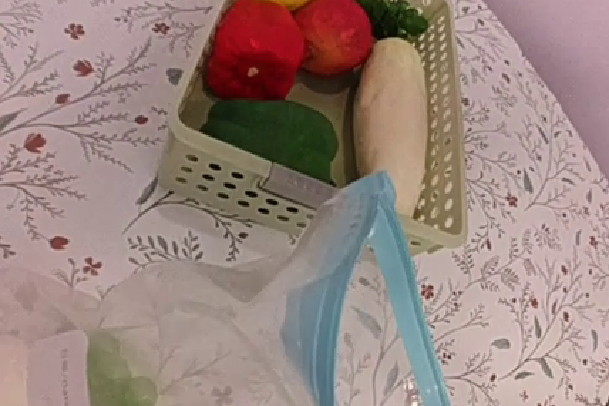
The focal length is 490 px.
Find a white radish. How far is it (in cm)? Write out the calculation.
Pixel: (390, 104)
Opposite edges: (353, 127), (427, 127)
Size in the image = 427 - 353 = 74 px
Actual size ≈ 6.0 cm
Depth = focal length · actual size / size in the image = 490 · 6.0 / 74 = 39.7 cm
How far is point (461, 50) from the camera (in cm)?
58.5
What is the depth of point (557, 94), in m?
0.724
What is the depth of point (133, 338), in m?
0.269
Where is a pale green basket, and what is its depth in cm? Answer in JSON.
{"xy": [299, 194], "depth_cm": 27.6}
